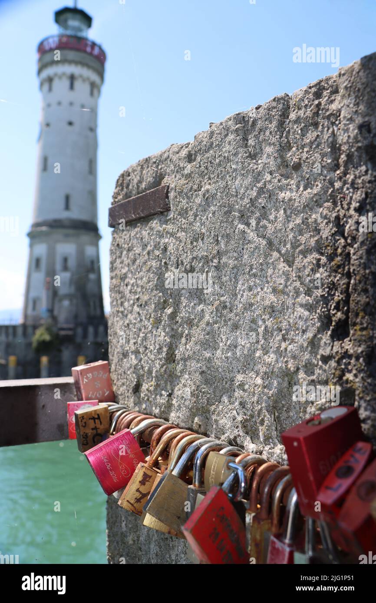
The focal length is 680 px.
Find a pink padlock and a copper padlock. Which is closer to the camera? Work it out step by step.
Pink padlock: at (118, 457), depth ≈ 45.9 cm
Copper padlock: at (173, 492), depth ≈ 40.3 cm
Depths: 40.3 < 45.9
Closer to the camera: copper padlock
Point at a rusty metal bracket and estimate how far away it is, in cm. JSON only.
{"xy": [140, 206], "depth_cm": 55.4}
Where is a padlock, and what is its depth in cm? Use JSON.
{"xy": [319, 450], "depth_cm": 33.1}
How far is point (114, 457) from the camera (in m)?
0.458
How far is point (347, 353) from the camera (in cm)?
37.3
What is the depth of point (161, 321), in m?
0.522
